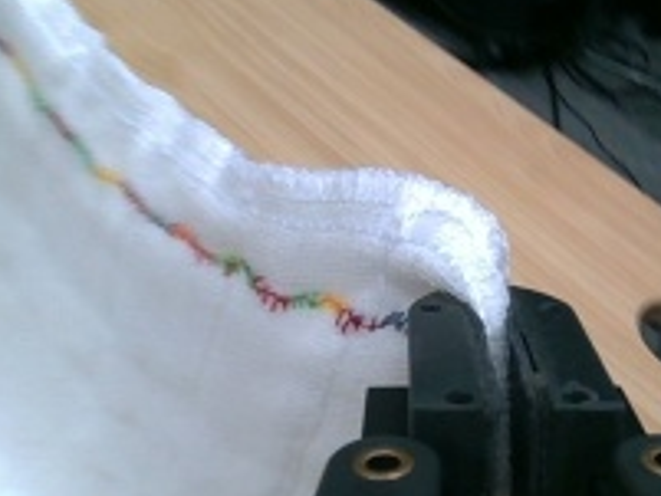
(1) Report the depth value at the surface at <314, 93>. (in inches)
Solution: 17.4 in, roughly.
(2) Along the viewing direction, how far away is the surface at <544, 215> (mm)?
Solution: I'd estimate 395 mm.
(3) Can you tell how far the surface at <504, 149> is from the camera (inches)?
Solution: 17.1 in, roughly.
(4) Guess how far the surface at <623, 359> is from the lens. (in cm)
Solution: The surface at <623, 359> sits about 32.9 cm away.
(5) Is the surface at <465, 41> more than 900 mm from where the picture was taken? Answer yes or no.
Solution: yes
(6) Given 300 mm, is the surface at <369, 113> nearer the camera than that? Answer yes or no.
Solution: no
